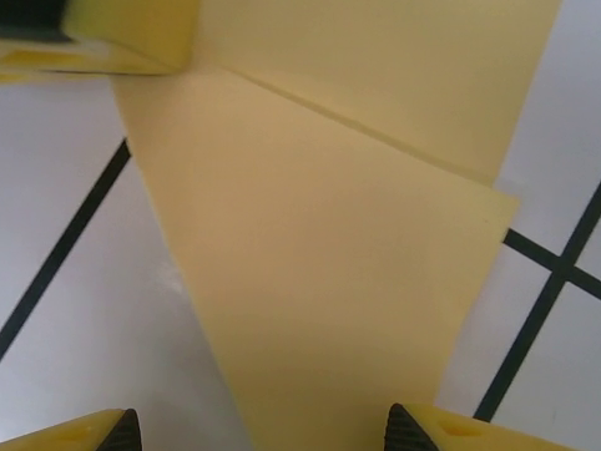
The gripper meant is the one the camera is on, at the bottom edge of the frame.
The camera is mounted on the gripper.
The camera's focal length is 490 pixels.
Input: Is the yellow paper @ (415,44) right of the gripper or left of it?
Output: To center on the yellow paper @ (415,44), the arm must translate right.
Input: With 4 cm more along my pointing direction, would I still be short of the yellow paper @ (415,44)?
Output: Yes
